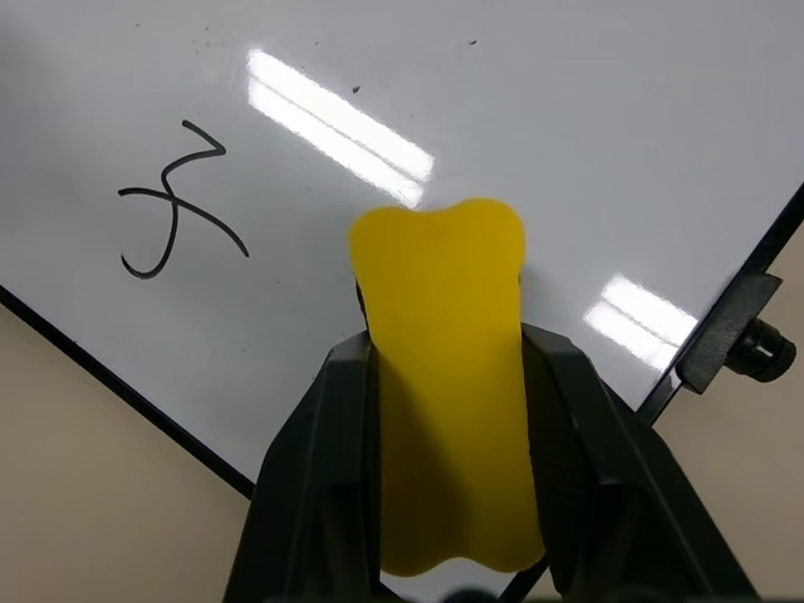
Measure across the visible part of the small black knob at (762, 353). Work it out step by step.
Real span ≈ 1.3 cm
Endpoints: (747, 375), (778, 332)
Span in the image = √((778 − 747)² + (375 − 332)²) = 53 px
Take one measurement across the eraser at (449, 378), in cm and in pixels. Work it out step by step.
Real span ≈ 6.4 cm
Endpoints: (433, 212), (468, 558)
Span in the image = √((468 − 433)² + (558 − 212)²) = 348 px
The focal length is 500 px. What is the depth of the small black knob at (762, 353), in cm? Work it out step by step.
Depth = focal length × real span ÷ span in the image = 500 × 1.3 ÷ 53 = 12.3 cm
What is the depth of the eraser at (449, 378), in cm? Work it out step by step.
Depth = focal length × real span ÷ span in the image = 500 × 6.4 ÷ 348 = 9.2 cm
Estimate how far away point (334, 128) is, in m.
0.142
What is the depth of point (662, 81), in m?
0.131
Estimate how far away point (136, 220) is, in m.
0.149
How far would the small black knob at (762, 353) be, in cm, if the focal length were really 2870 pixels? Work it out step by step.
Depth = focal length × real span ÷ span in the image = 2870 × 1.3 ÷ 53 = 70.4 cm
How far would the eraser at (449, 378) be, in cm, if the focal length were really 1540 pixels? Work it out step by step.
Depth = focal length × real span ÷ span in the image = 1540 × 6.4 ÷ 348 = 28.3 cm
